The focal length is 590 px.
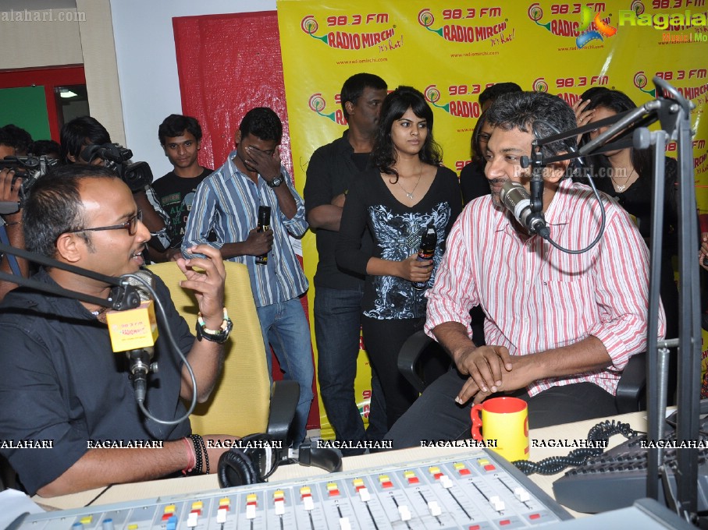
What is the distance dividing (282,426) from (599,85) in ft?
10.1

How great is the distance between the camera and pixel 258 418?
1.89 m

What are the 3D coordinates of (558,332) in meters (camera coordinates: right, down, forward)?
(0.66, 0.22, 1.88)

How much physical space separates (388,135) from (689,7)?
2.34 m

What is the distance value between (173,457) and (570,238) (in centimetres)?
134

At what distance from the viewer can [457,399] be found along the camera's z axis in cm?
185

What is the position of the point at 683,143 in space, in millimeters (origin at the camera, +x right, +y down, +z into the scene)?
(420, -155, 743)

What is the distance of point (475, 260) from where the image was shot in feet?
7.01

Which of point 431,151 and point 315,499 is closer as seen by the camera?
point 315,499

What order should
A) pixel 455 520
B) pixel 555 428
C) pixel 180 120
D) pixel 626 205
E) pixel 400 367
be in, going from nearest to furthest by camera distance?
1. pixel 455 520
2. pixel 555 428
3. pixel 400 367
4. pixel 626 205
5. pixel 180 120

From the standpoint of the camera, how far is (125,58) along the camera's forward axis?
11.0 ft

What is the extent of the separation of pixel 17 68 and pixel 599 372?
370 cm

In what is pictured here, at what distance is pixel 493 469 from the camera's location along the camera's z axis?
1.07 m

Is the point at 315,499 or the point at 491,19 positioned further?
the point at 491,19

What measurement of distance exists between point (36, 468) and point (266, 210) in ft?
6.24

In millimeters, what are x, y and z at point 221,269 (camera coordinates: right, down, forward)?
(-368, 12, 1633)

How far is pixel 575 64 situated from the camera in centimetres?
357

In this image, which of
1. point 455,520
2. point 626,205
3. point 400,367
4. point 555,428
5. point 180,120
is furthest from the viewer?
point 180,120

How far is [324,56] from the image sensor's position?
3340 millimetres

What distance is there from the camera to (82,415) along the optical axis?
145cm

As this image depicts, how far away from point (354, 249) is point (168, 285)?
1010mm

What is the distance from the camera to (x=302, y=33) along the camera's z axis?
3.32m

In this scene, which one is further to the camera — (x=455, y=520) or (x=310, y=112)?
(x=310, y=112)
